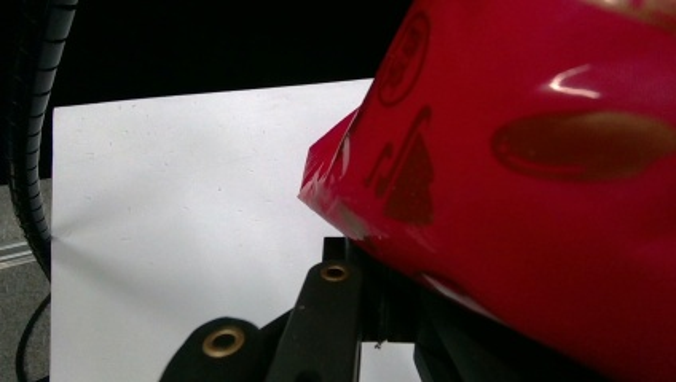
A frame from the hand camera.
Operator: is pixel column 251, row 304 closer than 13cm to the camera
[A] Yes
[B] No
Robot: [B] No
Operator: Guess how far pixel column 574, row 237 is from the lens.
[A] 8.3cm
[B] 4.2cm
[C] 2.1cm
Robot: [B] 4.2cm
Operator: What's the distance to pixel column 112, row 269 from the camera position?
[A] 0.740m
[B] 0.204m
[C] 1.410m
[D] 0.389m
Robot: [B] 0.204m
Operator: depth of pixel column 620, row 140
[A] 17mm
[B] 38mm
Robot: [B] 38mm
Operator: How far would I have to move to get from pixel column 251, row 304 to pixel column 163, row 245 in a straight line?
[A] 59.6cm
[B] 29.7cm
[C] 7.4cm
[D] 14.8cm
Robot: [C] 7.4cm
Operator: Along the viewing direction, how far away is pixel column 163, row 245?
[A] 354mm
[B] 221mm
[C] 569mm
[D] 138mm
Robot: [B] 221mm
